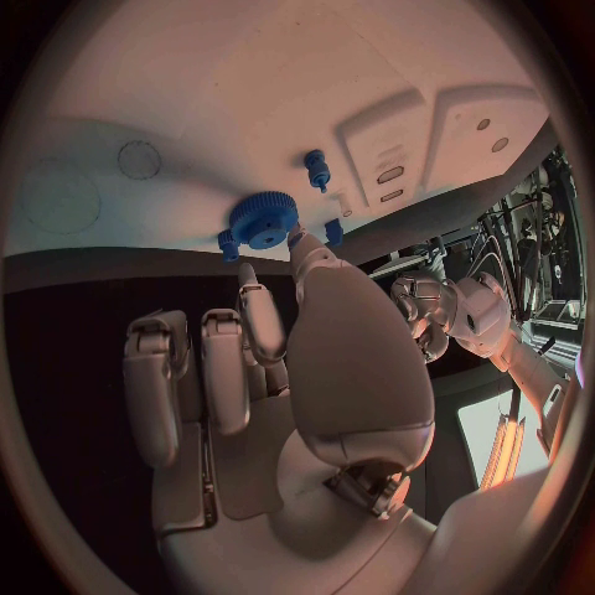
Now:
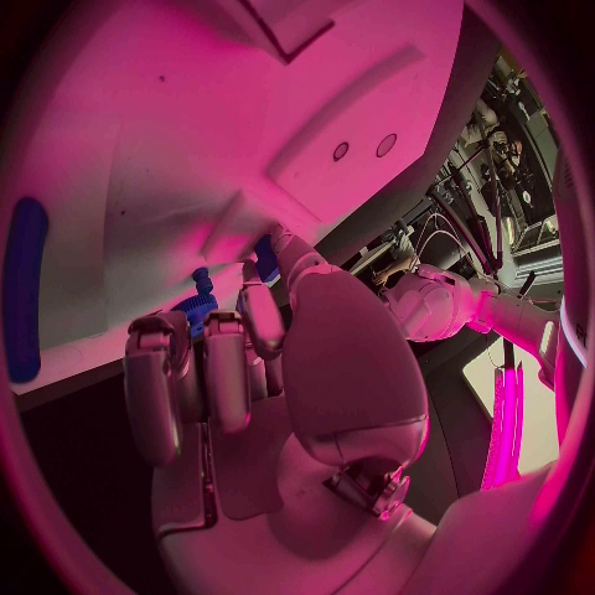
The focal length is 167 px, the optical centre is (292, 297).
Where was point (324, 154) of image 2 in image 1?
[475, 117]
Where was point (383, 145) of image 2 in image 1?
[497, 144]
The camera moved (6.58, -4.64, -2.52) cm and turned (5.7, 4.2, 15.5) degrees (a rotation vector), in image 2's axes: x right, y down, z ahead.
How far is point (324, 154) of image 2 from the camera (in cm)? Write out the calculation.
Match in image 1: (475, 117)
Lens distortion: too large to triangulate
Estimated depth ≈ 8.4 cm
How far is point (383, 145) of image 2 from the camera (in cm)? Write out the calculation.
Match in image 1: (497, 144)
Lens distortion: too large to triangulate
Estimated depth ≈ 10.0 cm
